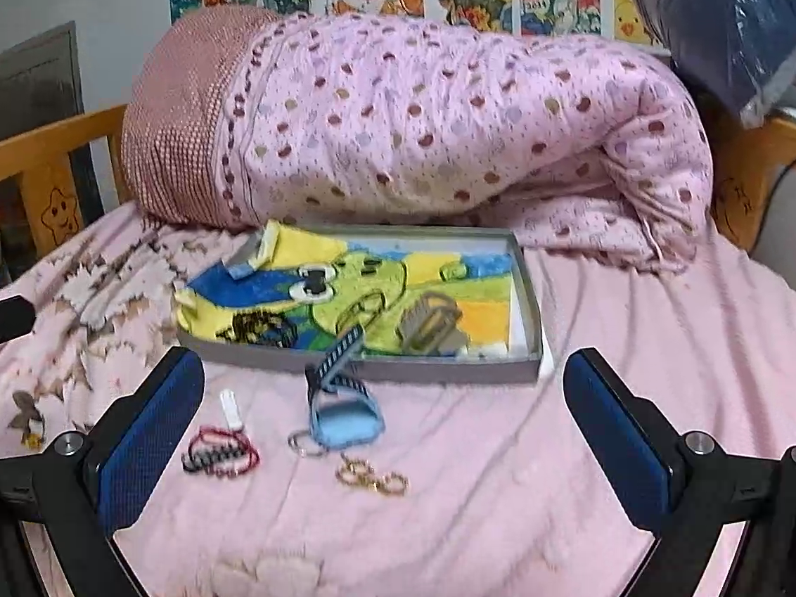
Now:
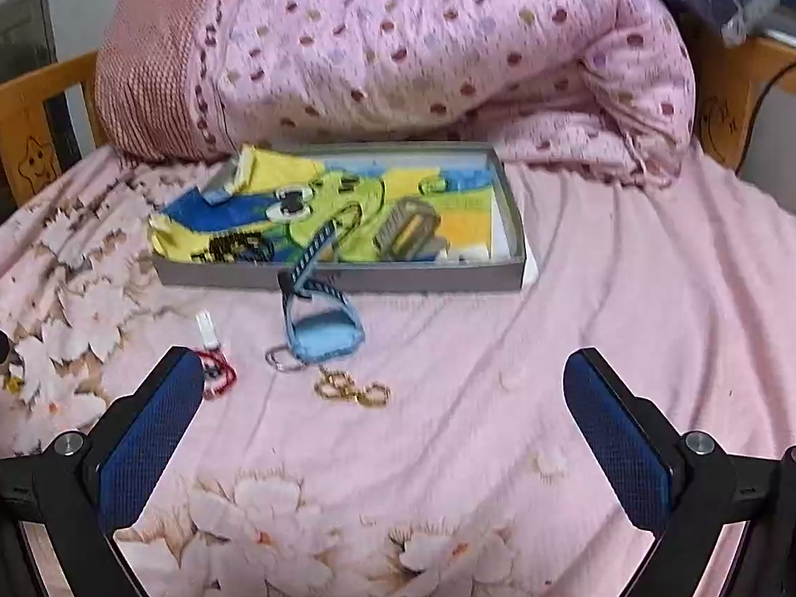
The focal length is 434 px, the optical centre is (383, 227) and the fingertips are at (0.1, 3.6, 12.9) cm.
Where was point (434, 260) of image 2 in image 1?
[455, 356]
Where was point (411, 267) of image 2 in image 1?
[432, 362]
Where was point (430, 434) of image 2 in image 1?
[445, 524]
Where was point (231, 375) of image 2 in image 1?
[254, 457]
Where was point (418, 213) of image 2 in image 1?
[440, 308]
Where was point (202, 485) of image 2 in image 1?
[225, 561]
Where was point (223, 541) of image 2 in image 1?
out of view
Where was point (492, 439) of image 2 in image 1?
[502, 530]
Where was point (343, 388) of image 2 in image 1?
[363, 476]
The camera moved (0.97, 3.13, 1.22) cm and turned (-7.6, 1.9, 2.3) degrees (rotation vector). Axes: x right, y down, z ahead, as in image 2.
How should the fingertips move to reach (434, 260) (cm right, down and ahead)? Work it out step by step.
Same point in image 1: (455, 356)
Lens distortion: too large to triangulate
Depth by eye ≈ 37.2 cm
Right of the camera = (x - centre x) × depth / focal length = (434 - 383) × 37.2 / 434 = 4.4 cm
Down from the camera = (y - centre y) × depth / focal length = (260 - 227) × 37.2 / 434 = 2.8 cm
Offset = (right, down, depth) - fingertips = (4.4, 2.8, 37.2) - (0.1, 3.6, 12.9) = (4.3, -0.8, 24.3) cm
Is that point where the fingertips would close? no
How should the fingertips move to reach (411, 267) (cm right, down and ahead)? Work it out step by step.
Same point in image 1: (432, 362)
Lens distortion: too large to triangulate
Depth by eye ≈ 34.2 cm
Right of the camera = (x - centre x) × depth / focal length = (411 - 383) × 34.2 / 434 = 2.2 cm
Down from the camera = (y - centre y) × depth / focal length = (267 - 227) × 34.2 / 434 = 3.2 cm
Offset = (right, down, depth) - fingertips = (2.2, 3.2, 34.2) - (0.1, 3.6, 12.9) = (2.1, -0.4, 21.3) cm
Is that point where the fingertips would close? no
